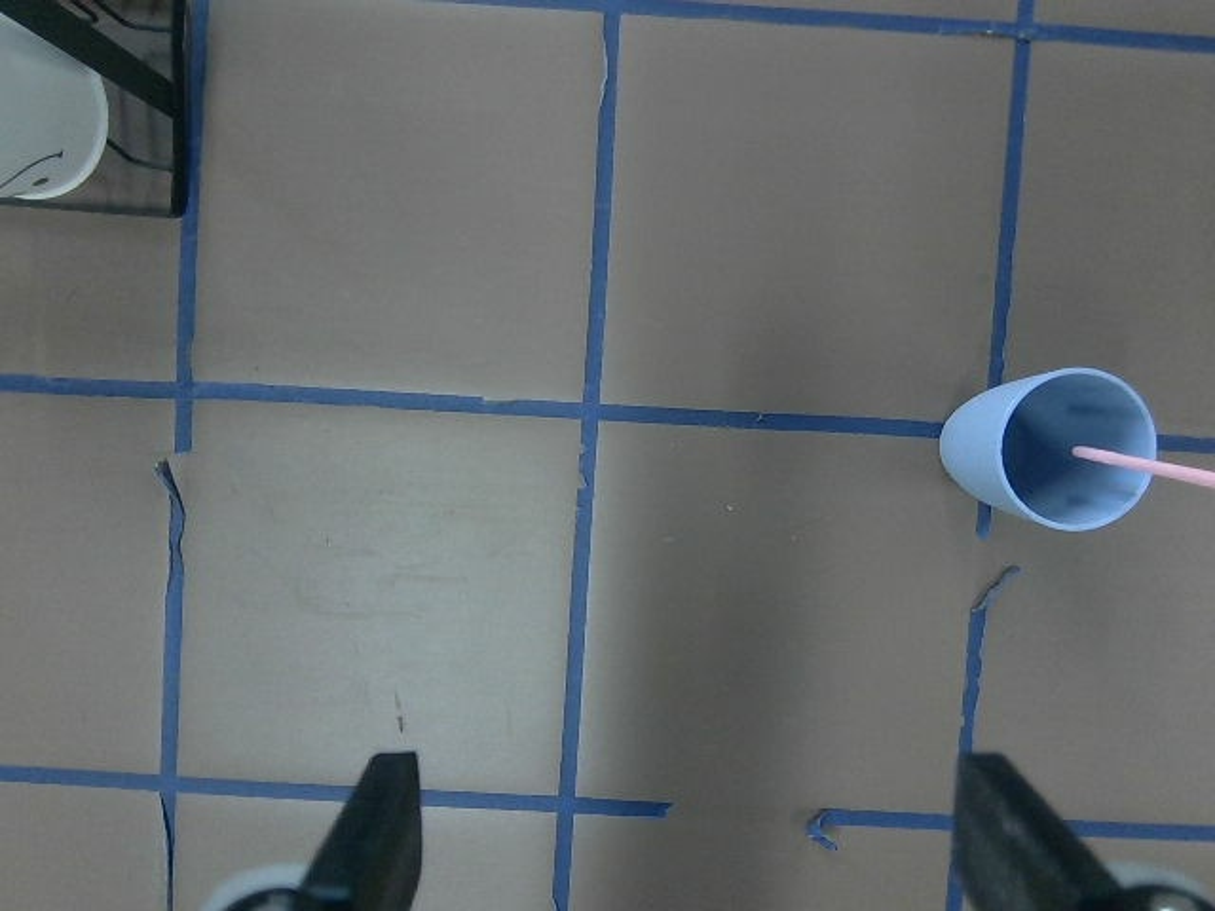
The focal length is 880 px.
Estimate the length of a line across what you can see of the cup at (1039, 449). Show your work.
Real size ≈ 10.9 cm
Opposite edges: (940, 449), (1155, 449)
Apparent size = 1155 - 940 = 215 px
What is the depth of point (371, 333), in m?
0.52
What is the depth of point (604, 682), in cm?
53.2
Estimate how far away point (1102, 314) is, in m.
0.53
